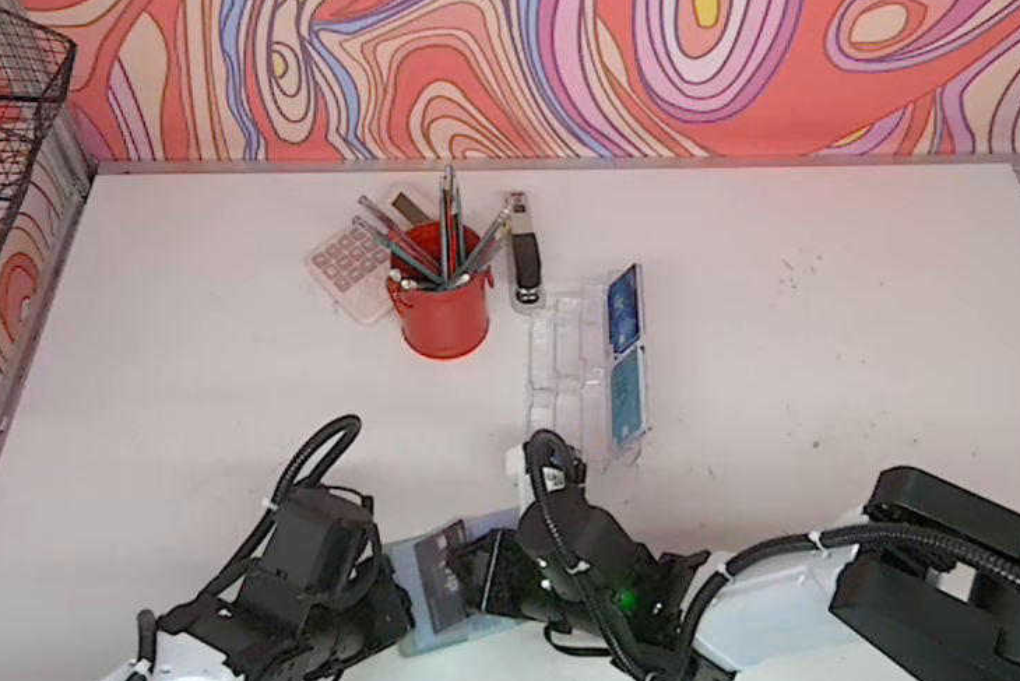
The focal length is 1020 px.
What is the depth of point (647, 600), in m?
0.724
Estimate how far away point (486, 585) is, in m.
0.792
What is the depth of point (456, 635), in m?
0.869
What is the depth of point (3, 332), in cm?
110.5
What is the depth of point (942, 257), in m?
1.163
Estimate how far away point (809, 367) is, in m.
1.058
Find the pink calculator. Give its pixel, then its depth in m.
(354, 262), 1.124 m
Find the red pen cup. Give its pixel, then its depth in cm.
(440, 278), 104.2 cm
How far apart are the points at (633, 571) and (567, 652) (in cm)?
10.6
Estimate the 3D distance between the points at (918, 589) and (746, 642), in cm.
16.5
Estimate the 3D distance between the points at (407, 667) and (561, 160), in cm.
65.2
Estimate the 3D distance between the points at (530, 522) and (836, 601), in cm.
26.3
